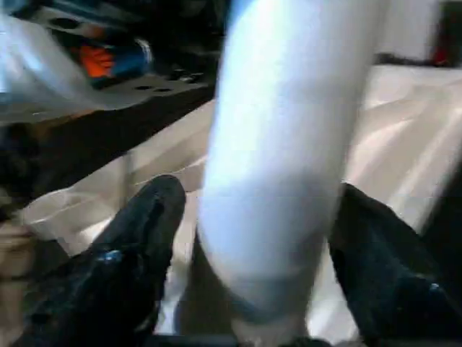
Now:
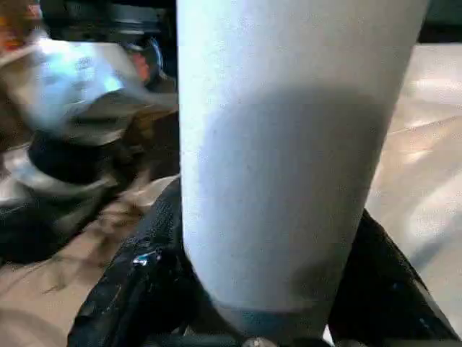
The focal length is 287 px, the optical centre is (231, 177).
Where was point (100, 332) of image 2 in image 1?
on the gripper
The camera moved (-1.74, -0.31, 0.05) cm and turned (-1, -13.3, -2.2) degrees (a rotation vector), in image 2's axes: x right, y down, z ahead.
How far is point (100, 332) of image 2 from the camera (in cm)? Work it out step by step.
In image 1: it moves with the camera, so can't triangulate
Depth ≈ 5.2 cm
